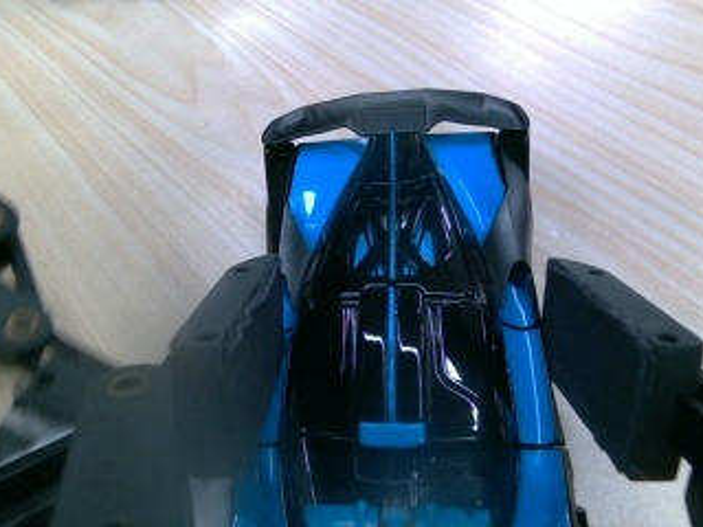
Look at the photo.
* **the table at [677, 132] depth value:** 0.150 metres
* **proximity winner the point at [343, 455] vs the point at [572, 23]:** The point at [343, 455]
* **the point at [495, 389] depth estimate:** 0.088 metres
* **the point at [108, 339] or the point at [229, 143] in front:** The point at [108, 339]
